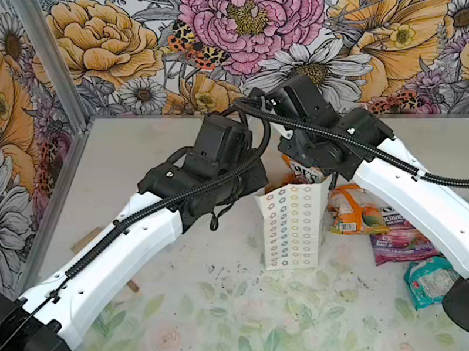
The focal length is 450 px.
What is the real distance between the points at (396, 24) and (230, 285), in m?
0.708
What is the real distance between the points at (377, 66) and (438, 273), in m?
0.544
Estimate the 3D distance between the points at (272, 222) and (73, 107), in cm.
72.3
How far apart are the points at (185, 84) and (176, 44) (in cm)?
12.5
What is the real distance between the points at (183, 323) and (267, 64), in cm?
64.2
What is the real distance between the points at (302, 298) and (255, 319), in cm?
10.3
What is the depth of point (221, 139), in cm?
58.8
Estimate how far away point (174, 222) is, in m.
0.528
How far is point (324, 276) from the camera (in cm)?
93.9
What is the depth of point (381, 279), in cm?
94.0
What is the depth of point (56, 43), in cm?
108.6
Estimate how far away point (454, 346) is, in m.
0.852
